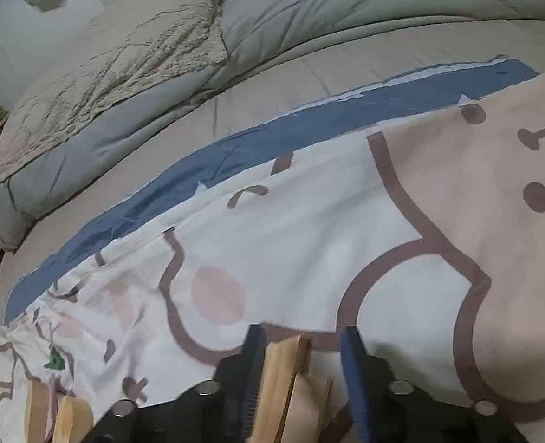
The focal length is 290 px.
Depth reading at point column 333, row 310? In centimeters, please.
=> 15.4cm
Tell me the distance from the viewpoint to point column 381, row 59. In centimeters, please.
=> 32.5cm
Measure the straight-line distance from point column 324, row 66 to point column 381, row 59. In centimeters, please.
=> 8.2cm
